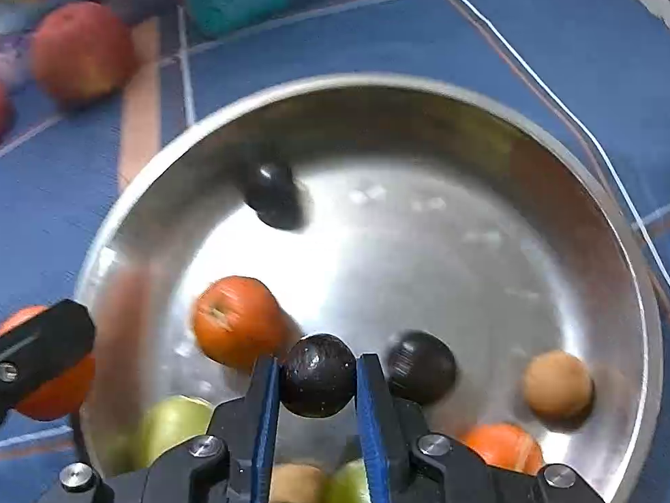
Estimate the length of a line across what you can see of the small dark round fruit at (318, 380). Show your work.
True size ≈ 2.6 cm
Opposite edges: (318, 334), (318, 418)
Size in the image = 418 − 334 = 84 px
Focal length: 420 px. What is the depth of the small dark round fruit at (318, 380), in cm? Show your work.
Distance from the camera = focal length × true size / size in the image = 420 × 2.6 / 84 = 13.0 cm
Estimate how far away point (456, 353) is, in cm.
16.0
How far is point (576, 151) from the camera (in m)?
0.185
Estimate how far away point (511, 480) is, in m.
0.069
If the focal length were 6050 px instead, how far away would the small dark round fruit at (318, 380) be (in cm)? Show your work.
Distance from the camera = focal length × true size / size in the image = 6050 × 2.6 / 84 = 187.3 cm
